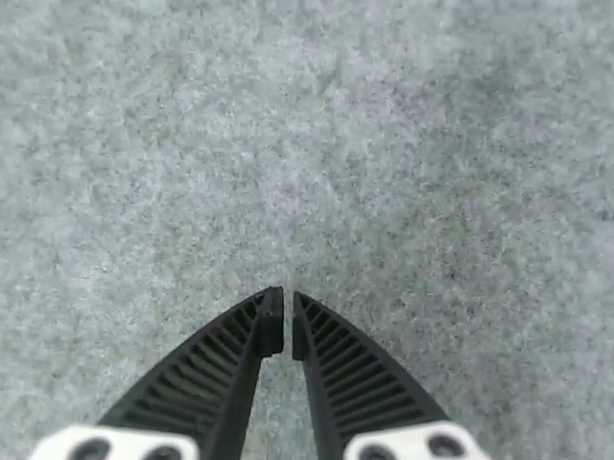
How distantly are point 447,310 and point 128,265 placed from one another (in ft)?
0.351

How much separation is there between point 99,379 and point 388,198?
0.364 ft

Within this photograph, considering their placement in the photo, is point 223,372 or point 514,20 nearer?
point 223,372

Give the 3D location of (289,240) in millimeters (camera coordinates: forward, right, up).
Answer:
(146, -9, -3)

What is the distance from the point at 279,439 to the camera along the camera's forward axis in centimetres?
13.6

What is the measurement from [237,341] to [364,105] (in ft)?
0.308

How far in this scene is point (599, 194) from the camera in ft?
0.495

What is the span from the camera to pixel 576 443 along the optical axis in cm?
13.8

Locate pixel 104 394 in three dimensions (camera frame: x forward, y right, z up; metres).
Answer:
(0.137, -0.067, -0.052)

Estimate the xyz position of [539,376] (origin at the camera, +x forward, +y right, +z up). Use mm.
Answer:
(141, 72, -47)

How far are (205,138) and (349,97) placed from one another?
0.174 ft

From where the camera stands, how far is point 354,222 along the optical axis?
0.485 feet

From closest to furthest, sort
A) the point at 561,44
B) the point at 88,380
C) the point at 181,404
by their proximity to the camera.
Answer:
the point at 181,404, the point at 88,380, the point at 561,44

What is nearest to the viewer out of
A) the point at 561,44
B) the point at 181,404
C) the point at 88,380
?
the point at 181,404

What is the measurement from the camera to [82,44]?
156 mm

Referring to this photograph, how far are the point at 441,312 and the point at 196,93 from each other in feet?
0.374

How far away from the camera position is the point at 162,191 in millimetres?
148

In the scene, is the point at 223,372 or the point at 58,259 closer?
the point at 223,372

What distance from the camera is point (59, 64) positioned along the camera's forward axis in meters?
0.155

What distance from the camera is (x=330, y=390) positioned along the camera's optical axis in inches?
3.54

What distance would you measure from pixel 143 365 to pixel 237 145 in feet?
0.260

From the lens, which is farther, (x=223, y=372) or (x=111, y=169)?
(x=111, y=169)

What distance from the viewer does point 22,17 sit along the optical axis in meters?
0.157
